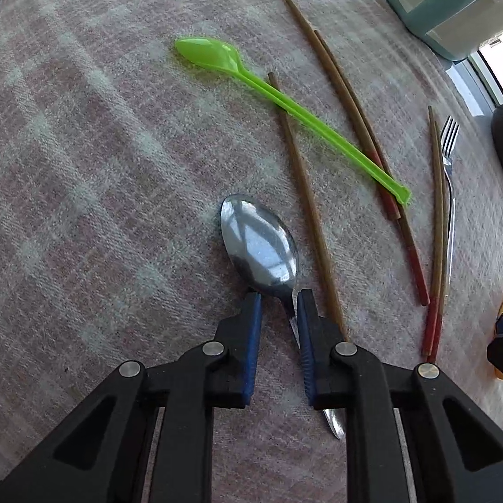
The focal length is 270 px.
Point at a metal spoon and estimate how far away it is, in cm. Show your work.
Pixel: (259, 245)
Edges: (248, 283), (296, 248)
Span in the image = sqrt((296 - 248)^2 + (283 - 248)^2) = 59 px
Actual span ≈ 2.8 cm
Distance from the camera = focal length * actual span / span in the image = 270 * 2.8 / 59 = 12.8 cm
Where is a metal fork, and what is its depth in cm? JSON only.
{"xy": [448, 139], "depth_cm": 22.1}
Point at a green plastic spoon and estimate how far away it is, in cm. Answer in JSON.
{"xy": [210, 53], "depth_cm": 12.3}
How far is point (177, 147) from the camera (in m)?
0.120
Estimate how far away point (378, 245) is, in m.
0.162
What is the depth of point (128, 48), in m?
0.112
